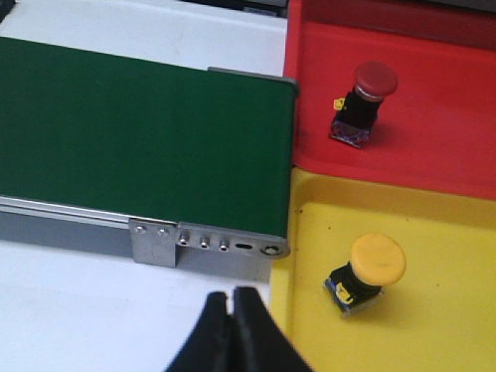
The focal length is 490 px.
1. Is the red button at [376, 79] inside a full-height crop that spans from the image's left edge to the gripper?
no
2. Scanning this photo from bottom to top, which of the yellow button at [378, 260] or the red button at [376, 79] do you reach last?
the red button
